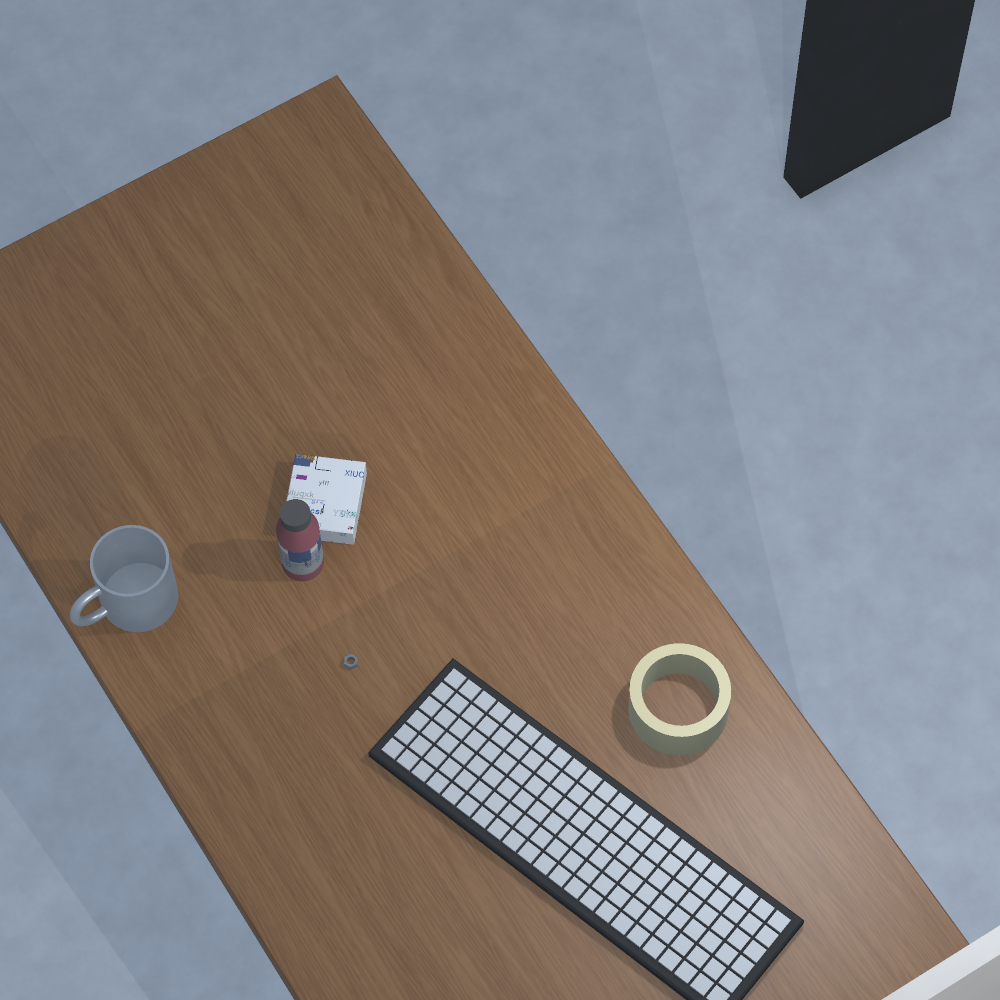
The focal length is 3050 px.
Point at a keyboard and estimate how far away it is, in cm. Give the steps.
Position in the image: (585, 839)
Edge pixels: (409, 708), (763, 973)
Size in pixels = √((763 − 409)² + (973 − 708)²) = 442 px
True size ≈ 43.4 cm
Distance from the camera = focal length × true size ÷ size in pixels = 3050 × 43.4 ÷ 442 = 299.5 cm
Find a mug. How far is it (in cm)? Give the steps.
Position in the image: (130, 581)
Edge pixels: (121, 628), (133, 525)
Size in pixels = √((133 − 121)² + (628 − 525)²) = 104 px
True size ≈ 10.6 cm
Distance from the camera = focal length × true size ÷ size in pixels = 3050 × 10.6 ÷ 104 = 310.9 cm
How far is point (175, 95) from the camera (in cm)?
446.6
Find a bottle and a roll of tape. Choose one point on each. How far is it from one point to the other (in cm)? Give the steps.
Bottle: at (299, 541), depth ≈ 300.5 cm
Roll of tape: at (686, 665), depth ≈ 300.9 cm
Offset across the image ≈ 40.1 cm
Depth offset = 300.9 − 300.5 = 0.4 cm
Total distance = √(offset across the image² + depth offset²) = √(40.1² + 0.4²) = 40.1 cm
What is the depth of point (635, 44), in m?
4.50
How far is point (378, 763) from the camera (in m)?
2.99
